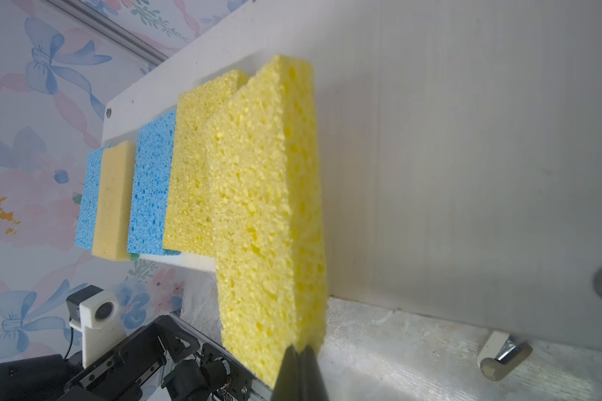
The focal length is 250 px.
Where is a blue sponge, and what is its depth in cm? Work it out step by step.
Pixel: (155, 134)
Opposite edges: (150, 122), (153, 254)
Size in pixels = √((153 − 150)² + (254 − 122)²) = 132 px
Real size ≈ 12.0 cm
Distance = focal length × real size ÷ size in pixels = 250 × 12.0 ÷ 132 = 22.7 cm
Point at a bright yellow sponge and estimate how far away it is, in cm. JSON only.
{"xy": [260, 133], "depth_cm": 9.8}
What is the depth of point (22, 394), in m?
0.292
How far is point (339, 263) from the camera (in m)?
0.128
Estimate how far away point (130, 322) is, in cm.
74.8
